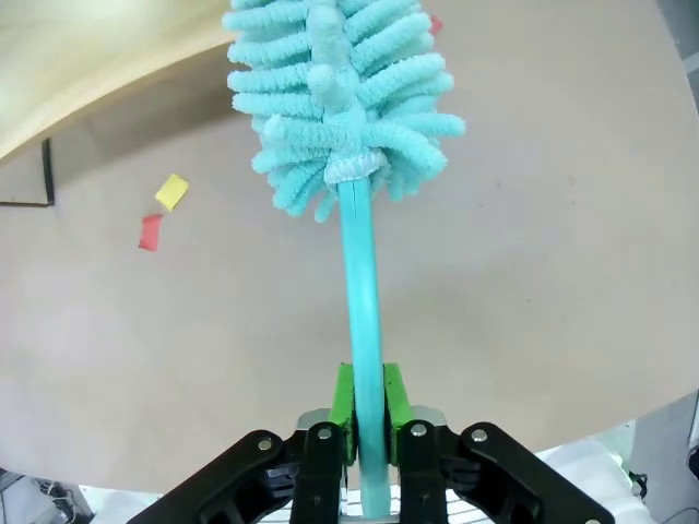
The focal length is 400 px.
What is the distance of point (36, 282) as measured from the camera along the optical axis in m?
0.457

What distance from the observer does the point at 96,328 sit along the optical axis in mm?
438

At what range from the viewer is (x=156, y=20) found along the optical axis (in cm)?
21.2

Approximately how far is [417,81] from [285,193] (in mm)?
61

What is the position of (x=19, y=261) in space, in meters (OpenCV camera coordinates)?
(-0.477, -0.017, 0.462)

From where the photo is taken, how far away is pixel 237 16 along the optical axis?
11.8cm

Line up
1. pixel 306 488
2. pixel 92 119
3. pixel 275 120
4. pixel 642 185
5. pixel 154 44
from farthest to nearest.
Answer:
pixel 92 119 → pixel 642 185 → pixel 154 44 → pixel 275 120 → pixel 306 488

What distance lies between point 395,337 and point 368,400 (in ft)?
0.835

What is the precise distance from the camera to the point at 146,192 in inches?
15.90

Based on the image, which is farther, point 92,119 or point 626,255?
point 92,119

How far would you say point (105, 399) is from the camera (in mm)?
450

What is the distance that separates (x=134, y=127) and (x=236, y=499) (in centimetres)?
44.2

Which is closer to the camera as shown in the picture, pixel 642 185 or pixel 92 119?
pixel 642 185

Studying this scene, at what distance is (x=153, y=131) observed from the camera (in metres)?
0.397

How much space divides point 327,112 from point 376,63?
0.082 ft

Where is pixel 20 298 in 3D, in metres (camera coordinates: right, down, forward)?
(-0.483, 0.039, 0.470)

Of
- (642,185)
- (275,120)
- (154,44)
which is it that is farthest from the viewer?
(642,185)

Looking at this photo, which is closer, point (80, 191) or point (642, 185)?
point (642, 185)

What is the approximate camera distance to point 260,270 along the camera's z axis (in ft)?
1.264

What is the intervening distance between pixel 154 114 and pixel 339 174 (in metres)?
0.373

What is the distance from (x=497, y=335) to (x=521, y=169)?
0.505 feet

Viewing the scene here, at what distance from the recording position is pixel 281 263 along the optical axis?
0.381 meters

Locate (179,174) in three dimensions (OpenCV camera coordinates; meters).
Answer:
(-0.168, -0.105, 0.394)
